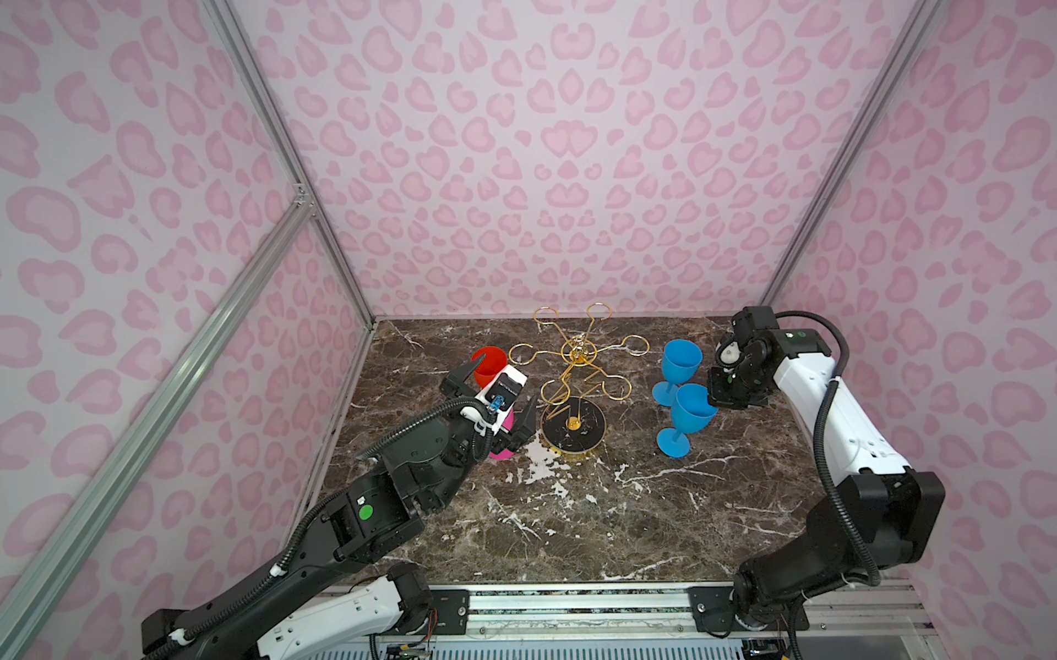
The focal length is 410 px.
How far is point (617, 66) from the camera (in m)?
0.793
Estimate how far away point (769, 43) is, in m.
0.764
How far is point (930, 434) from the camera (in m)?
0.744
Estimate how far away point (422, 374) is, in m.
1.106
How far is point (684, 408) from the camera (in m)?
0.809
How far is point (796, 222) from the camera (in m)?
1.033
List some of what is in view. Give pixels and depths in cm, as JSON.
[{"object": "gold wire glass rack", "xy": [571, 423], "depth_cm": 96.7}]
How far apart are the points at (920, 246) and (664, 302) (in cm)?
59.0
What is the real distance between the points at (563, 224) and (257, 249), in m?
0.665
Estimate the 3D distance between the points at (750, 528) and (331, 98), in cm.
120.8
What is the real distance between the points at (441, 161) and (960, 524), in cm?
118.9
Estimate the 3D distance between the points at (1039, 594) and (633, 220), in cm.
94.1
